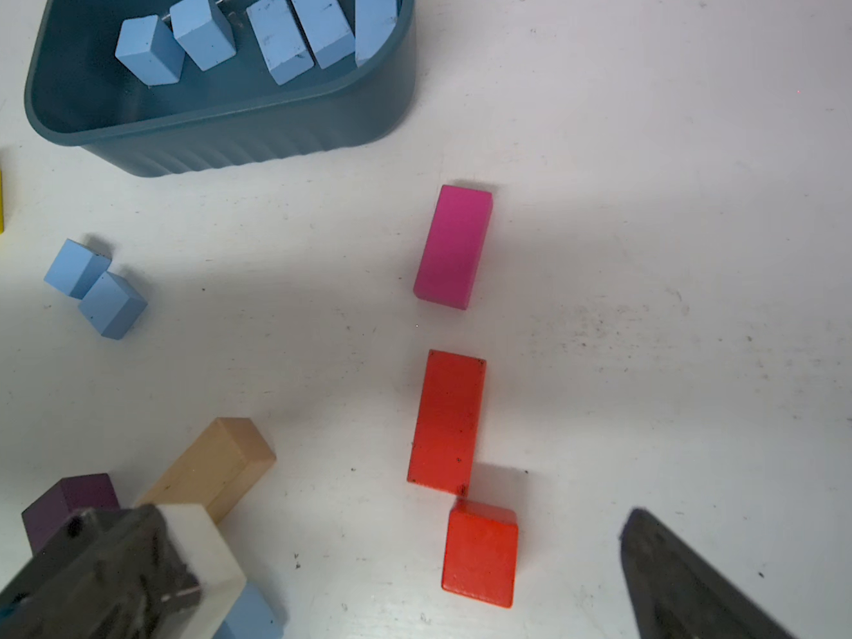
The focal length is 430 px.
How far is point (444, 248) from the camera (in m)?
0.23
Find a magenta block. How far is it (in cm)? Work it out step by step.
Location: (463, 210)
Edge pixels: (439, 303), (469, 188)
Apparent size = √((469 − 439)² + (303 − 188)²) = 119 px
Physical size ≈ 6.2 cm
Distance = focal length × physical size ÷ apparent size = 430 × 6.2 ÷ 119 = 22.4 cm
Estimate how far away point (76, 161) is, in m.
0.33
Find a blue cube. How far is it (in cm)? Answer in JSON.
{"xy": [325, 24], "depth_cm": 29.1}
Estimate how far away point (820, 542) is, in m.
0.18
